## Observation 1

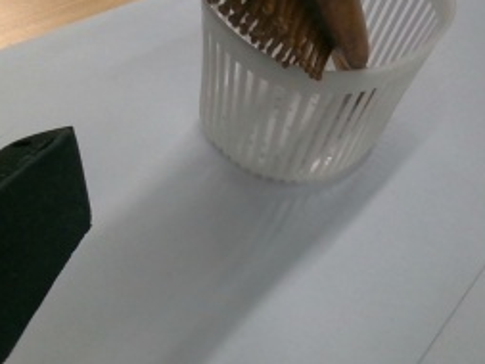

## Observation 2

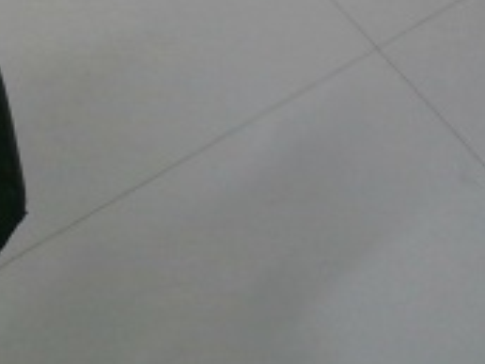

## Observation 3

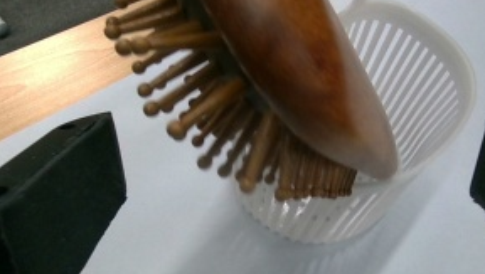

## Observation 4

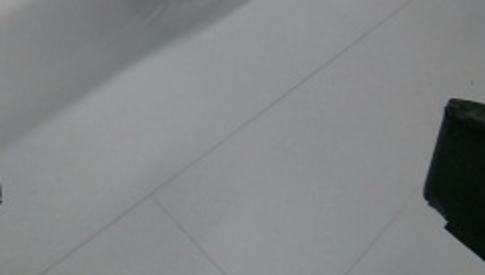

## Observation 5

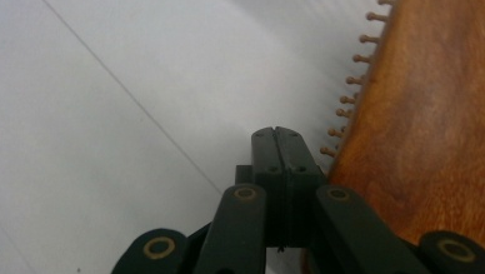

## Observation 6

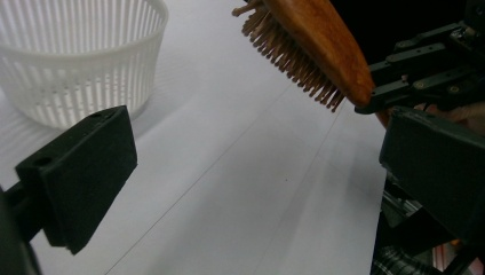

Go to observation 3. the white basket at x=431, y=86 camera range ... 0.212 m
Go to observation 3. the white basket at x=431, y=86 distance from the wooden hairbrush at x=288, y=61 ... 0.194 m
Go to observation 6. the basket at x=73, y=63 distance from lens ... 0.162 m
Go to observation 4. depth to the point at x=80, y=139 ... 0.221 m
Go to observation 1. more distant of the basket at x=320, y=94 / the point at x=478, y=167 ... the point at x=478, y=167
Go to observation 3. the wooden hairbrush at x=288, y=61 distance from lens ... 0.051 m
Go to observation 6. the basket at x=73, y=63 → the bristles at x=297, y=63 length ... 0.145 m
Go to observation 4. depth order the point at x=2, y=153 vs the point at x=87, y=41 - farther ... the point at x=87, y=41
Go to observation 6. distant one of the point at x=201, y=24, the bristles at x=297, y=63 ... the point at x=201, y=24
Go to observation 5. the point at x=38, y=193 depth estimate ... 0.141 m
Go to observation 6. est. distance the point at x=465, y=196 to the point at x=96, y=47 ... 0.337 m
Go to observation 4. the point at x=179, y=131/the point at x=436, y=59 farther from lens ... the point at x=436, y=59
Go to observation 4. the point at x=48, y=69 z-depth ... 0.241 m
